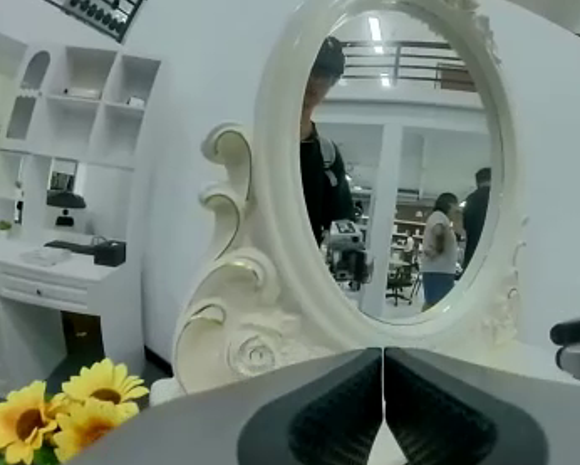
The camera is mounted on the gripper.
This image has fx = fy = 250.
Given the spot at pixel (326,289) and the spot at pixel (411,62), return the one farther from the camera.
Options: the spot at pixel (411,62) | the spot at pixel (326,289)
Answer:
the spot at pixel (411,62)
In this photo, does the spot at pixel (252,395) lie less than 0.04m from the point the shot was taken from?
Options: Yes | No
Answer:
No
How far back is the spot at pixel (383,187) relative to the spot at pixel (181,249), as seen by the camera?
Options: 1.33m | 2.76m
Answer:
1.33m
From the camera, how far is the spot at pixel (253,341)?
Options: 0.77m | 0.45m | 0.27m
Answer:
0.27m
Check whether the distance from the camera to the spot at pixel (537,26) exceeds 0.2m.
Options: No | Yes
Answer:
Yes
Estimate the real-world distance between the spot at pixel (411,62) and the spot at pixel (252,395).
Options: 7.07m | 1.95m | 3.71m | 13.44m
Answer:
3.71m
